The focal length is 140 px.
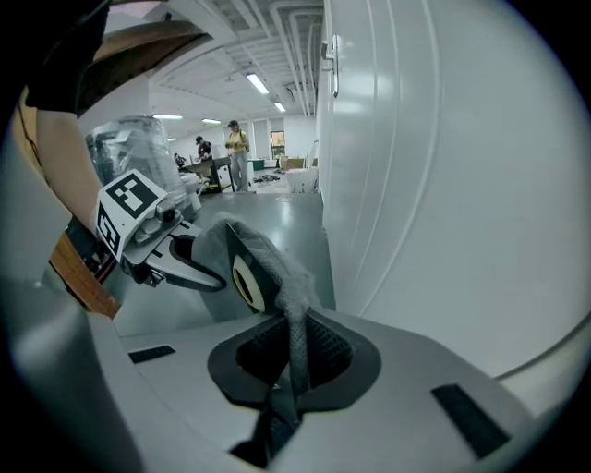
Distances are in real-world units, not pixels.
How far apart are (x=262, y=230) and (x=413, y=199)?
1.066 metres

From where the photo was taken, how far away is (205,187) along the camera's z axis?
214.6 centimetres

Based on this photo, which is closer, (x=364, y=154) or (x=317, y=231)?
(x=364, y=154)

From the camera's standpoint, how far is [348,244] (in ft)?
1.413

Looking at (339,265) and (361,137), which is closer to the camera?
(361,137)

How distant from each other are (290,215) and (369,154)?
1.103 meters

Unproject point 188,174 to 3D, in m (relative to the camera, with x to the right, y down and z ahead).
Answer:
(-1.349, -0.778, 1.335)

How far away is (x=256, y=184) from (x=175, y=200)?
9.831ft

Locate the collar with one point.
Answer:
[247, 280]

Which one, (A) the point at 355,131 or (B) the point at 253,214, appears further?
(B) the point at 253,214

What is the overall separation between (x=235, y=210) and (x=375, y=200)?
4.984ft

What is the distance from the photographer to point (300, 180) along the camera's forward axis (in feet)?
8.982

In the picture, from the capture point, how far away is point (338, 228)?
0.602 metres

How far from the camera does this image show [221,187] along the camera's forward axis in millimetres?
2198

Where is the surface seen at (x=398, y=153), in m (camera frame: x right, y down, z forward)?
(0.143, -0.123, 0.159)

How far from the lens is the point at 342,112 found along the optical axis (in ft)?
1.478

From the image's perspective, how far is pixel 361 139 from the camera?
295mm

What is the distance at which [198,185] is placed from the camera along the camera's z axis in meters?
1.467
